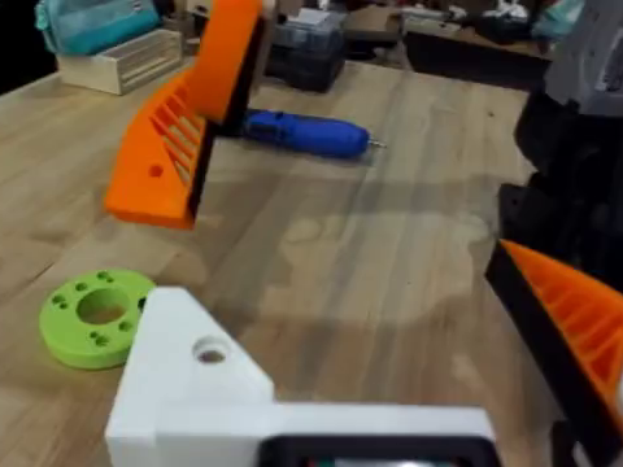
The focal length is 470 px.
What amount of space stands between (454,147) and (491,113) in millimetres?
172

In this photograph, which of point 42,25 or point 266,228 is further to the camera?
point 42,25

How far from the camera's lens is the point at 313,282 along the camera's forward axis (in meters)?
0.42

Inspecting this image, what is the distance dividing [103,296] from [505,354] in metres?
0.32

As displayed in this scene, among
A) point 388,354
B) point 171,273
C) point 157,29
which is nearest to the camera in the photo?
point 388,354

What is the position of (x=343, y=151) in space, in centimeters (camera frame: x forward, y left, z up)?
(60.0, -3.9, 10.3)

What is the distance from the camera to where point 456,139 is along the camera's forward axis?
2.334 feet

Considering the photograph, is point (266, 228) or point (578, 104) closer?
point (578, 104)

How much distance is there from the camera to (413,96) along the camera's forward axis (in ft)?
2.73

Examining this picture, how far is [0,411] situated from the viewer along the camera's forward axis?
0.29 m

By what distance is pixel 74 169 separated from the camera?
1.724ft

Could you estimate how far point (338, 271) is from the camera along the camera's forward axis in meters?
0.44

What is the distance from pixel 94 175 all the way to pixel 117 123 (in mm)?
140

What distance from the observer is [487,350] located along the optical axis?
38.7 centimetres

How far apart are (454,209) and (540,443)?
0.28m

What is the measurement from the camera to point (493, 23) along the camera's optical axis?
1.69 m

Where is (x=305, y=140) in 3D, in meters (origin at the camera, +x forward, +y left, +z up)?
(0.599, 0.008, 0.117)
